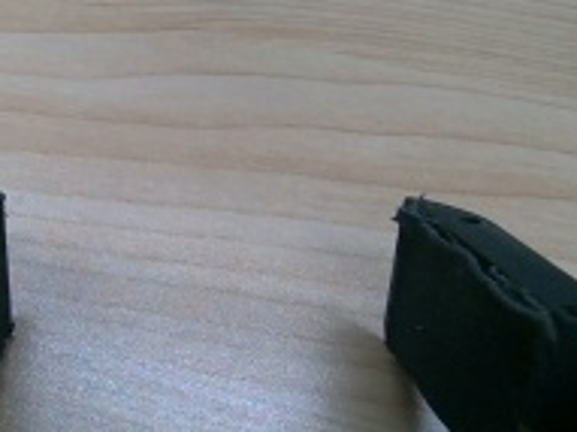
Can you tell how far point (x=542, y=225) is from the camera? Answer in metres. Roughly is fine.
0.14 m

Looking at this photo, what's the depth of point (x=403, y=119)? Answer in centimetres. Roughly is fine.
15 cm

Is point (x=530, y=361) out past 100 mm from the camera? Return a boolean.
false

